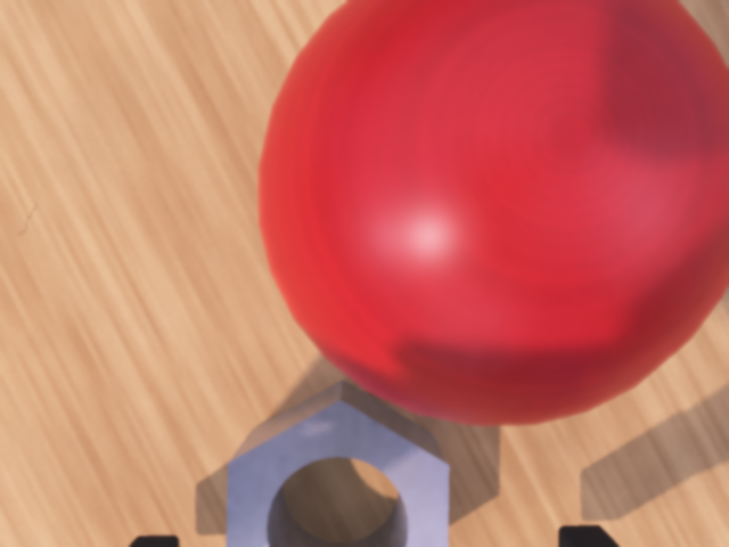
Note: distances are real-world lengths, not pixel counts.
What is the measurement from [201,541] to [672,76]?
0.380 ft

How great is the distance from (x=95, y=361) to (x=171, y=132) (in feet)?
0.168

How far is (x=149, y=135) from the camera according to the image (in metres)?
0.113

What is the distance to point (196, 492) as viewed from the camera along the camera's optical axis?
11.1cm

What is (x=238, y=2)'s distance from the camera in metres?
0.114

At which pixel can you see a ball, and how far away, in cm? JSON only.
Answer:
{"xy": [500, 199], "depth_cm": 4.7}

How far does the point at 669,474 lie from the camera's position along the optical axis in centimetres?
11.3

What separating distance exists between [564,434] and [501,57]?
0.090 metres

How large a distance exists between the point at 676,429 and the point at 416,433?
0.191 feet

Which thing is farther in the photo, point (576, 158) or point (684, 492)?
point (684, 492)

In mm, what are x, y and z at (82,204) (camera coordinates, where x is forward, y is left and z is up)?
(112, 60, 15)

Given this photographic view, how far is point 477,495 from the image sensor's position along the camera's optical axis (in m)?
0.112

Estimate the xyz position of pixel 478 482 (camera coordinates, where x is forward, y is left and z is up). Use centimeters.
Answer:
(11.2, -2.4, -4.5)

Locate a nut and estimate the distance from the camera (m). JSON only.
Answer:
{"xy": [346, 434], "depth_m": 0.092}

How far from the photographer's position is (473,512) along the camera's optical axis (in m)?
0.112

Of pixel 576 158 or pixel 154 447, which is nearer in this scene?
pixel 576 158

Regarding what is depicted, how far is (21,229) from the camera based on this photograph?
0.367 ft

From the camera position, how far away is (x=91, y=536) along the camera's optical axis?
0.363 feet
